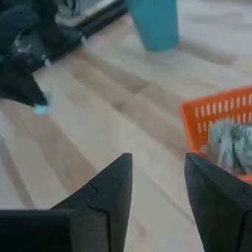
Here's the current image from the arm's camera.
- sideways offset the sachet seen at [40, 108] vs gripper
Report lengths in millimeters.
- Should be 152 millimeters to the left.
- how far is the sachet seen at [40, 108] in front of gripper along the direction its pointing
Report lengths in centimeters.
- 24.1 centimeters in the pointing direction.
